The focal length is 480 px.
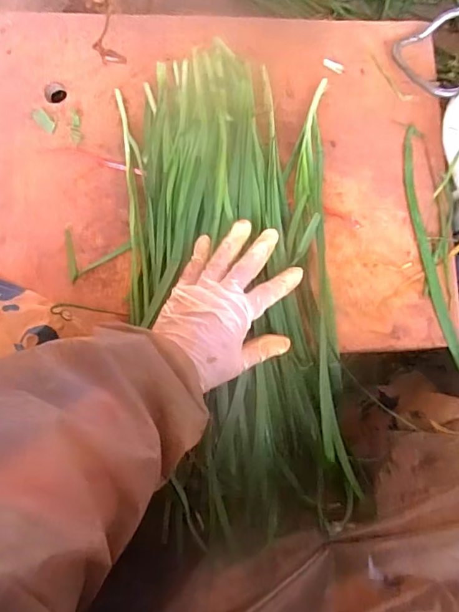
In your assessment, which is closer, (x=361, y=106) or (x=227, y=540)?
(x=227, y=540)

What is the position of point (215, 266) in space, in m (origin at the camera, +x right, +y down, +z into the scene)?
(-0.013, -0.036, 0.437)

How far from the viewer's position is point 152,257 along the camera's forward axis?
46.5cm

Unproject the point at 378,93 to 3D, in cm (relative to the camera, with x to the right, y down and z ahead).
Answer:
(16.4, -23.4, 53.2)

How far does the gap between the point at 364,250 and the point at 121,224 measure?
255 mm

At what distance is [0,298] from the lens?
452 millimetres

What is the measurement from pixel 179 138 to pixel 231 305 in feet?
0.576

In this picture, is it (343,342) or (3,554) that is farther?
(343,342)

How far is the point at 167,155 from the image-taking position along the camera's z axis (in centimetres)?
46.8

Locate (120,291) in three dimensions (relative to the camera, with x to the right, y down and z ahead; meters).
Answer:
(-0.109, -0.014, 0.478)

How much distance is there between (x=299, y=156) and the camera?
19.86 inches

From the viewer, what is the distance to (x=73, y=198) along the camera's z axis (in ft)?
1.588

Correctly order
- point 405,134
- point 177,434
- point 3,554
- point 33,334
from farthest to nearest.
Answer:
1. point 405,134
2. point 33,334
3. point 177,434
4. point 3,554

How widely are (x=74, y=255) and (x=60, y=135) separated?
0.126m

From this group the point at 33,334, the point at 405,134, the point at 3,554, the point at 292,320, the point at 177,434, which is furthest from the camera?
the point at 405,134

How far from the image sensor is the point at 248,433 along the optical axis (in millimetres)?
467

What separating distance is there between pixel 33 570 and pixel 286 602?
215 mm

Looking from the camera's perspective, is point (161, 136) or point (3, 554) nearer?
point (3, 554)

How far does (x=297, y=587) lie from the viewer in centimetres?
38.4

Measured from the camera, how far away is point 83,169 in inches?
19.27

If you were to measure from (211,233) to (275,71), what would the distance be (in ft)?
0.679

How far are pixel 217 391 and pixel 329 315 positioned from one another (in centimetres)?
13.7

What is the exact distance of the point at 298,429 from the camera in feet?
1.541
